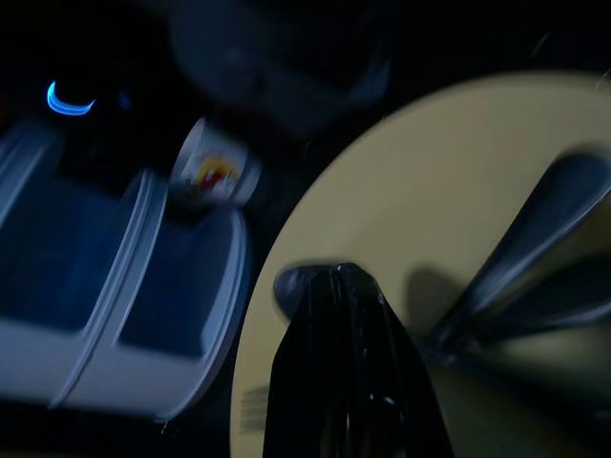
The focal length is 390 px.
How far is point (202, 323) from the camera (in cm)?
39.3
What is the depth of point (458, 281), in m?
0.133
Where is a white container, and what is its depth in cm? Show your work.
Location: (215, 171)
Endpoints: (180, 153), (250, 195)
Size in the image = sqrt((250 - 180)^2 + (195 - 153)^2) = 82 px
Physical size: about 9.2 cm
Depth = focal length * physical size / size in the image = 390 * 9.2 / 82 = 43.8 cm
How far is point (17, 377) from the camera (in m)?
0.300
